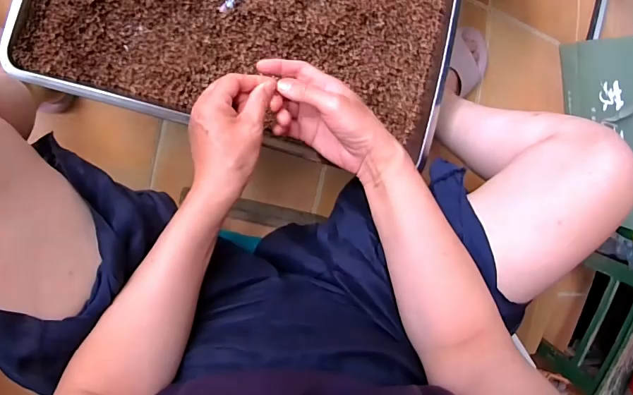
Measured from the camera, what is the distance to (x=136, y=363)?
31.8 cm

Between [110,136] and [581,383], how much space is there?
112.8cm

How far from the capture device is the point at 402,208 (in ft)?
1.41

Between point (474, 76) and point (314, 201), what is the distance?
0.40m

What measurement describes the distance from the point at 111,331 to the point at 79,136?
44.9 centimetres

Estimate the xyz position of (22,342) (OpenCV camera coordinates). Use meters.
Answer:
(-0.239, 0.131, 0.290)

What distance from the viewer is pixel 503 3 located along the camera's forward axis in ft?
2.73

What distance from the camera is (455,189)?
0.48 metres

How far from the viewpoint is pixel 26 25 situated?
42.7 cm

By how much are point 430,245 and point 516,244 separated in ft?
0.32

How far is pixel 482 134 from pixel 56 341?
1.780 ft

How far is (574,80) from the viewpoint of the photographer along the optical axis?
0.86 meters

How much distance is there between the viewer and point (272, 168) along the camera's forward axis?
2.383 feet

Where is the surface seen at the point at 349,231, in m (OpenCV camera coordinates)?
(0.039, 0.039, 0.507)

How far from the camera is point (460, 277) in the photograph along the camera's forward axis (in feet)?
1.30

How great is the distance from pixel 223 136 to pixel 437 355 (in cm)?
29.2

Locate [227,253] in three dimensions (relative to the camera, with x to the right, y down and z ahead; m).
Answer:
(-0.094, 0.060, 0.456)

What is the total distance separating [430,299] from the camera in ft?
1.33
